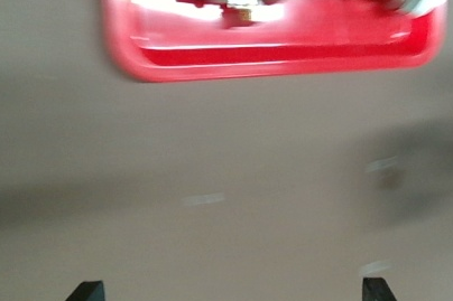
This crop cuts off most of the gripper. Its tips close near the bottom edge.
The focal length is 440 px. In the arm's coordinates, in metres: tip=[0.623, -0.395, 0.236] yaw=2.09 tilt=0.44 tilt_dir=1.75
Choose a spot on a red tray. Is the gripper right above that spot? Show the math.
Red tray: pixel (164, 39)
Spot straight below the gripper: (138, 139)
Gap right in the image ~ 0.028 m
Gap up in the image ~ 0.084 m
Image right, in the arm's axes = (cos(yaw), sin(yaw)) = (cos(2.09), sin(2.09)) = (-0.496, 0.868)
Image up, in the arm's axes = (-sin(yaw), cos(yaw)) = (-0.868, -0.496)
Move = gap right * image right + gap up * image up = 0.028 * (-0.496, 0.868) + 0.084 * (-0.868, -0.496) = (-0.087, -0.017) m
Target = tip + move = (0.623, -0.395) + (-0.087, -0.017) = (0.536, -0.412) m
Distance to move = sqrt((-0.087)**2 + (-0.017)**2) = 0.089 m
Lined up (within 0.02 m)? 0.089 >= 0.02, so no
